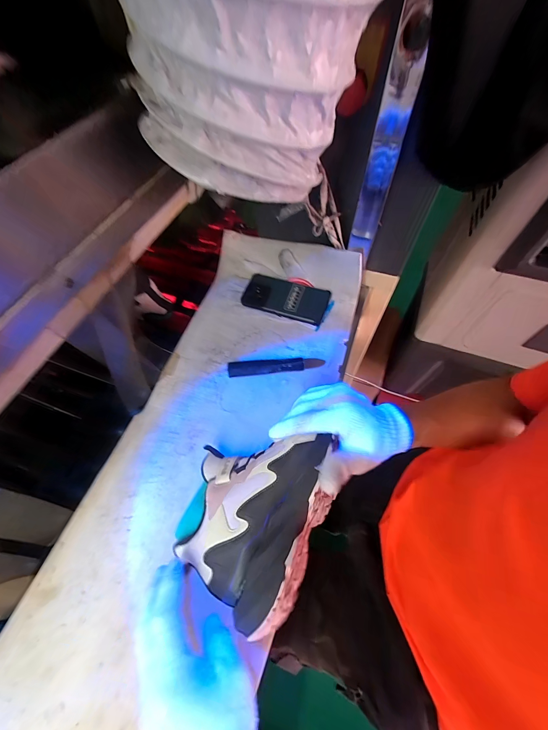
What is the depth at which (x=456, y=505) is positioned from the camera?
1.028 ft

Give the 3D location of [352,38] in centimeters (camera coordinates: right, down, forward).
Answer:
(6.5, -26.8, 23.7)

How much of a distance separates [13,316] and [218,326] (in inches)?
12.48

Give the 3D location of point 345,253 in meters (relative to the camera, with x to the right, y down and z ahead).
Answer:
(0.126, -0.198, 0.511)

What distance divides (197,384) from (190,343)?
0.086 m

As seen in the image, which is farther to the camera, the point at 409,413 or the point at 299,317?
the point at 299,317

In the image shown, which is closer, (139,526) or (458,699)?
(458,699)

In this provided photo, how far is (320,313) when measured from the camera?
0.554 metres

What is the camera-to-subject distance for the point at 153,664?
251 mm

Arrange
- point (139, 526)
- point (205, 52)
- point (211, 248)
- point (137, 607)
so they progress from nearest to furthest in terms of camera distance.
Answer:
point (205, 52), point (137, 607), point (139, 526), point (211, 248)

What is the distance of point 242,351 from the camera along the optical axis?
1.725ft

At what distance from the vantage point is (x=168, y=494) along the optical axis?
1.333 ft

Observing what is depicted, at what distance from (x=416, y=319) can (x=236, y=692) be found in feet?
3.624

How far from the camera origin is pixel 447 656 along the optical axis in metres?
0.293

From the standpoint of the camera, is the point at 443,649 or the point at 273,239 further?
the point at 273,239

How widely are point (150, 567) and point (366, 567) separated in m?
0.319

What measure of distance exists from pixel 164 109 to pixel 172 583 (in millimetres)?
463

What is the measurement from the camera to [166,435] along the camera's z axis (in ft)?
1.463

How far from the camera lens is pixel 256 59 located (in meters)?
0.218

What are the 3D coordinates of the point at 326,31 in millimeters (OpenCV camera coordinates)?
(38, -245, 213)

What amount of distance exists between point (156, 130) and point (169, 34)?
0.259 ft

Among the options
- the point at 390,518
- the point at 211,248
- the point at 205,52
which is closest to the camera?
the point at 205,52

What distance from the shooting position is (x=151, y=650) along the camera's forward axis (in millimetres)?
260
